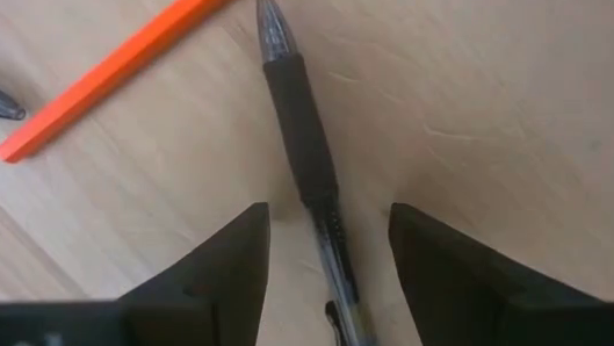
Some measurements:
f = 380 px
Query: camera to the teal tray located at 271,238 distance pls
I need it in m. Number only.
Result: not in view
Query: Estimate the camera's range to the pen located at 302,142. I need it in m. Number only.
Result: 0.100
